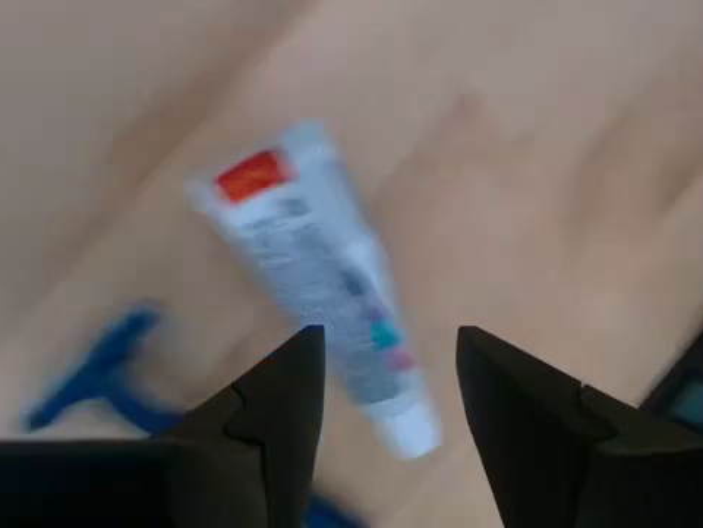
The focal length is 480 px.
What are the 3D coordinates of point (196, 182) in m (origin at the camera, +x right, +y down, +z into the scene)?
(-0.040, -0.021, 0.121)

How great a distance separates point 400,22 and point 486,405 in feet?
0.33

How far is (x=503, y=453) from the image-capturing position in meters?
0.08

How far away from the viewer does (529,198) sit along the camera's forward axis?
6.18 inches

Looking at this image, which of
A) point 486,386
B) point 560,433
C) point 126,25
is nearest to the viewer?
point 560,433

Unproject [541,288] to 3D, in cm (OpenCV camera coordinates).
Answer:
(6.7, 0.9, 16.8)

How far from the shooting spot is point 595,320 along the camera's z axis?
18.1 centimetres

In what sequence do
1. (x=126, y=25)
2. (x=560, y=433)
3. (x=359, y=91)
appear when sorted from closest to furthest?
(x=560, y=433) < (x=126, y=25) < (x=359, y=91)

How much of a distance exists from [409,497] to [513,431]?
0.360 ft

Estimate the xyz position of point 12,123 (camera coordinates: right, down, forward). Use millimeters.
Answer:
(-76, -31, 105)

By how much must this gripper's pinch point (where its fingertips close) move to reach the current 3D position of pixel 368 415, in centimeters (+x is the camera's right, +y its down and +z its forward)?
(-0.5, 3.0, 4.6)

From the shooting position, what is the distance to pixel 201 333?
13.1cm

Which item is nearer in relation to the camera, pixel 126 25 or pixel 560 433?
pixel 560 433

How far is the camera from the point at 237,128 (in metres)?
0.12

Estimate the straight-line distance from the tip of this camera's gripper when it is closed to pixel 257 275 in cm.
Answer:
4.6

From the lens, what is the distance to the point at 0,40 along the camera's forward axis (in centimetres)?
10.1

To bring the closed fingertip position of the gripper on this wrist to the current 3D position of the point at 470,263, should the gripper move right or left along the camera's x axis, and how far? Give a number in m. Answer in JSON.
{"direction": "right", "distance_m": 0.029}

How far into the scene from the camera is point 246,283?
0.432 ft

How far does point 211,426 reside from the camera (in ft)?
0.21

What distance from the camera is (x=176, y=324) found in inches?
5.04

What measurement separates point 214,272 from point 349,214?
4.0 cm

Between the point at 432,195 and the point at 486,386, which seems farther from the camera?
the point at 432,195

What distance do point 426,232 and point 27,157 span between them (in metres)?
0.11

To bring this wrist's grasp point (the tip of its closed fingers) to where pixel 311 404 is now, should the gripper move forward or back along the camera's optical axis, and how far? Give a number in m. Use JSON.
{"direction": "back", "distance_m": 0.022}

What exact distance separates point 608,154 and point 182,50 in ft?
0.46

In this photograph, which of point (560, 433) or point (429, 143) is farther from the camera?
point (429, 143)

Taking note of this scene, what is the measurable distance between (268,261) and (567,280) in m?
0.11
